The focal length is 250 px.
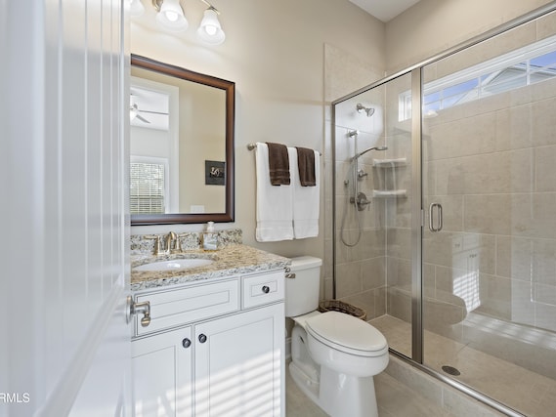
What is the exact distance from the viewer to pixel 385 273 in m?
2.23

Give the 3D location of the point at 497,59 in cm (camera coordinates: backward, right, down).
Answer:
(-170, 140, -96)

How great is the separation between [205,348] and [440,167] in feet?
6.10

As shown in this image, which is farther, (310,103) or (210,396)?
(310,103)

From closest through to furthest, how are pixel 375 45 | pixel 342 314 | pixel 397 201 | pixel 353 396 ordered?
1. pixel 353 396
2. pixel 342 314
3. pixel 397 201
4. pixel 375 45

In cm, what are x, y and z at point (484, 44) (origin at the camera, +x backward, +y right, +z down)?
(-164, 127, -102)

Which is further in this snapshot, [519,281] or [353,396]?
[519,281]

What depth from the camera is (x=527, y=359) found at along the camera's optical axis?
166 cm

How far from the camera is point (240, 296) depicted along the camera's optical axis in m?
1.10

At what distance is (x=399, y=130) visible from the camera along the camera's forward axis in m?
1.99

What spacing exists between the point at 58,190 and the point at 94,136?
158 millimetres

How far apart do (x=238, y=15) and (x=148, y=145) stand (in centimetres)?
108

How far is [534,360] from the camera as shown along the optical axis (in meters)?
1.63

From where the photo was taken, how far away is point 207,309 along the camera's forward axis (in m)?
1.02

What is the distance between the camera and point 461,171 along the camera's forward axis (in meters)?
1.84

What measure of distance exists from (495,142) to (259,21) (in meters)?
1.78

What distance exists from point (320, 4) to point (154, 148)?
184 centimetres

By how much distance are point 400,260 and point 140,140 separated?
2.02 m

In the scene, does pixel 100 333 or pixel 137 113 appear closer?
pixel 100 333

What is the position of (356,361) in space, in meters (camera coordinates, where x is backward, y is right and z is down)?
(-1.25, 0.37, 0.74)

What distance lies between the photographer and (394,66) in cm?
255

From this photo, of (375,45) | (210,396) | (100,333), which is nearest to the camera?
(100,333)

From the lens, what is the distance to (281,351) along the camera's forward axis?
1.23m
